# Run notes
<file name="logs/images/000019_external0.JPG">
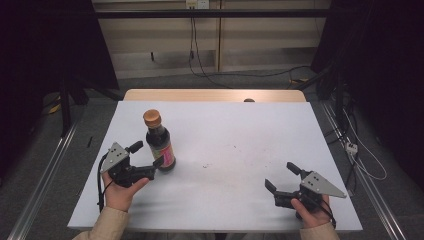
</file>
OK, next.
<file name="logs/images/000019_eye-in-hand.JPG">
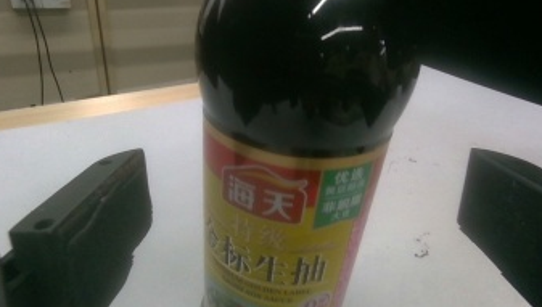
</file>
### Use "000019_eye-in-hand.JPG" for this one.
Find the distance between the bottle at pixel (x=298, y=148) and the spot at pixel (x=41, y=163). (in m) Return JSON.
{"result_m": 0.281}

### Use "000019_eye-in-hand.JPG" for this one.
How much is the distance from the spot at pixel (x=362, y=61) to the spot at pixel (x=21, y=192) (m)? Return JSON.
{"result_m": 0.276}

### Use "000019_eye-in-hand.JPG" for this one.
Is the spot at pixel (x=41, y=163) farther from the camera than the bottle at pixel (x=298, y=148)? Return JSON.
{"result": true}

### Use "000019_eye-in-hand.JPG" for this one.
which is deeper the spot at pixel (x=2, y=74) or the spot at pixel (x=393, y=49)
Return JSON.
{"result": "spot at pixel (x=2, y=74)"}

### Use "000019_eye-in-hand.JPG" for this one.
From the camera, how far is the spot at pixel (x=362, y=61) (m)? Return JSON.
{"result_m": 0.078}

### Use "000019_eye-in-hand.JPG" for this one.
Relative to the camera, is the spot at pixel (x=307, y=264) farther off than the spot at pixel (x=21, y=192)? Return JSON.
{"result": false}

